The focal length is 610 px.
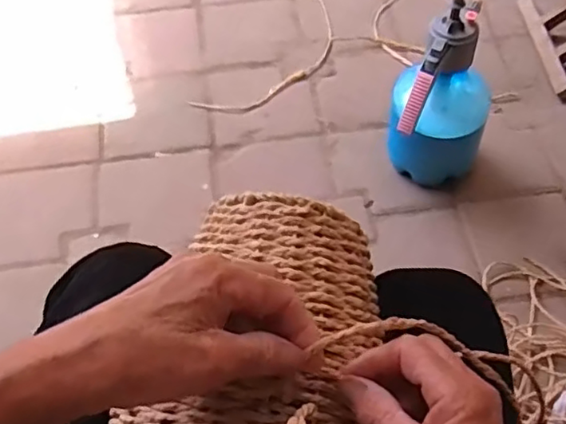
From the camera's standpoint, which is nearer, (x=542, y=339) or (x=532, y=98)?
(x=542, y=339)

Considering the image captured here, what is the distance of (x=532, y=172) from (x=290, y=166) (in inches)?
17.68

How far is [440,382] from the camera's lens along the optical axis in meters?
0.293

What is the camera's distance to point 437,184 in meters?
1.059

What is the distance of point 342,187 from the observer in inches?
42.21

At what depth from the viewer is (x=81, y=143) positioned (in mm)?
1179

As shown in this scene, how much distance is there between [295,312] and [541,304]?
0.754m

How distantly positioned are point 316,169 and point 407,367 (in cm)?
81.6

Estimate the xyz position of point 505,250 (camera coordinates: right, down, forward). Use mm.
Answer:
(380, 66, 1000)

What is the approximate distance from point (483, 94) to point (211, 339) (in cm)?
82.6

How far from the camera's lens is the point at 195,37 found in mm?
1350

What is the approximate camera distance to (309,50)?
1295 mm

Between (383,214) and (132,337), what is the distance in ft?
2.701

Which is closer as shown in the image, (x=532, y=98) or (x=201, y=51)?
(x=532, y=98)

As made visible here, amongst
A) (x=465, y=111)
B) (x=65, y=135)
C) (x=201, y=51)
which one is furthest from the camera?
(x=201, y=51)

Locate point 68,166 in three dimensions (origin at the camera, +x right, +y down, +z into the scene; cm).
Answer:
(-37.3, -7.4, 113.8)

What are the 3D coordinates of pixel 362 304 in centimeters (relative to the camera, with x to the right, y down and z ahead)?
(5.2, 6.0, 38.3)

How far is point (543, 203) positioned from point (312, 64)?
534 millimetres

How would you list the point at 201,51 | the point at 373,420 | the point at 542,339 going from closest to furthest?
1. the point at 373,420
2. the point at 542,339
3. the point at 201,51

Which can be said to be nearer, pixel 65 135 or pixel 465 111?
pixel 465 111

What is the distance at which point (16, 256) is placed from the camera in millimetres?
1033

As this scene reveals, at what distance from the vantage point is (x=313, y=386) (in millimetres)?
331

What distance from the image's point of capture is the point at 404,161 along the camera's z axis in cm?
103.0
